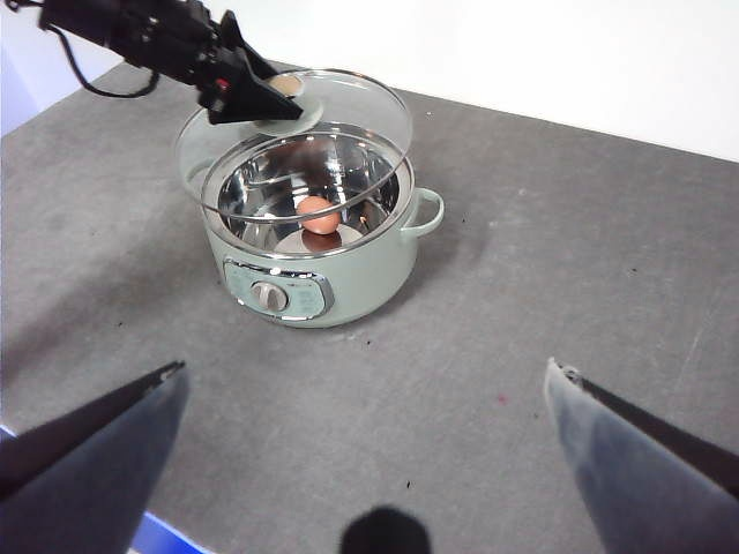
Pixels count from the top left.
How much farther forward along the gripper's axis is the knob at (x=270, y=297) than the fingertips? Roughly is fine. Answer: 37 centimetres
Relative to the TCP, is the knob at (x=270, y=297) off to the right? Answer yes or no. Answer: no
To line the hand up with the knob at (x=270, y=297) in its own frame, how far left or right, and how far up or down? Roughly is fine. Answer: left by 11 centimetres / down by 14 centimetres
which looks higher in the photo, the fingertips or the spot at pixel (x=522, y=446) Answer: the fingertips
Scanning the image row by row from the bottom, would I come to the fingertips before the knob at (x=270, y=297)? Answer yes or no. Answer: yes
